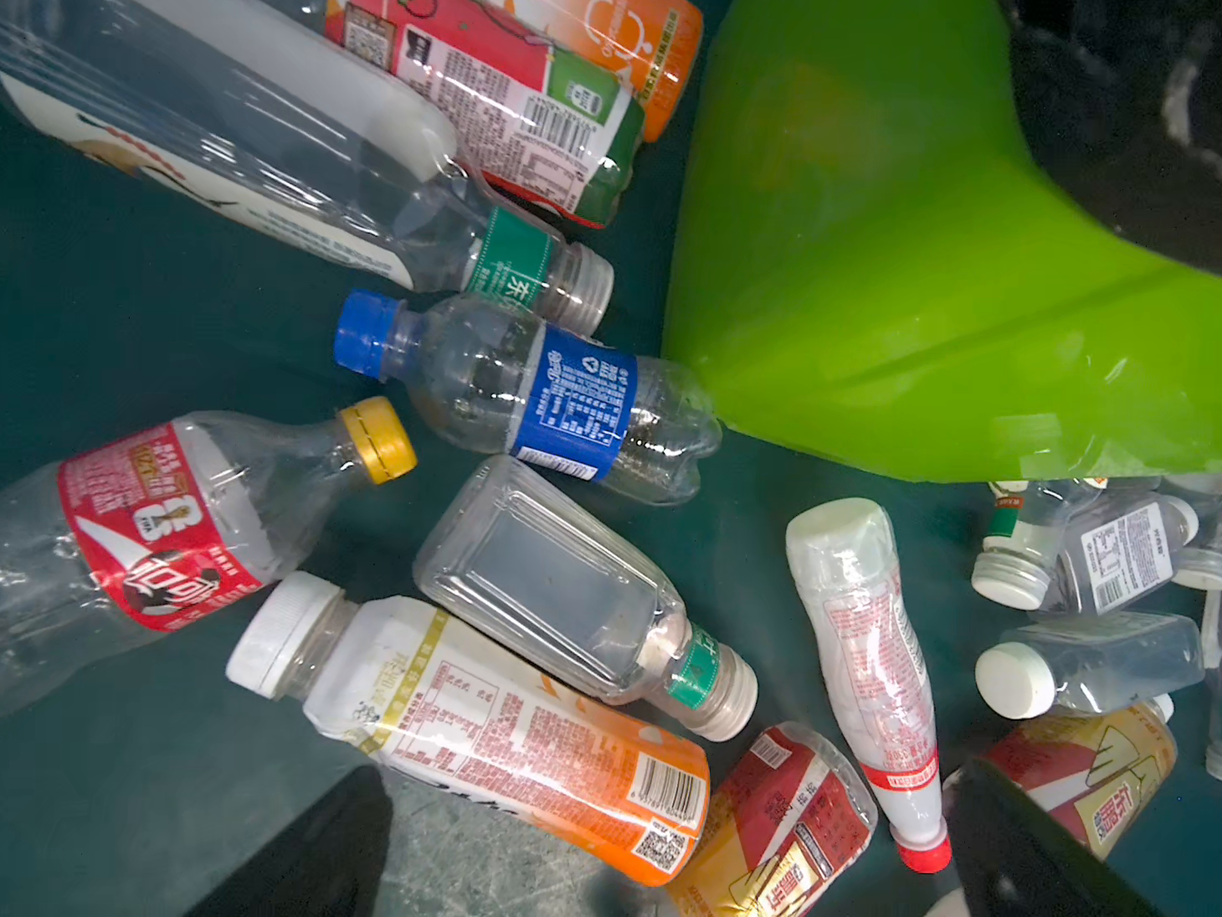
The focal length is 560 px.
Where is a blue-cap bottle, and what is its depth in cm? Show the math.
Location: (526, 399)
Opposite edges: (338, 322), (707, 456)
Size in pixels = sqrt((707 - 338)^2 + (456 - 322)^2) = 393 px
True size ≈ 15.2 cm
Distance from the camera = focal length * true size / size in pixels = 560 * 15.2 / 393 = 21.7 cm
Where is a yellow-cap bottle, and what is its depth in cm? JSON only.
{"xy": [161, 521], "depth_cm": 17.0}
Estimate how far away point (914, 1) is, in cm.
14.6
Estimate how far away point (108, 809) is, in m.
0.203
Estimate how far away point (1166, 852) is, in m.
0.440
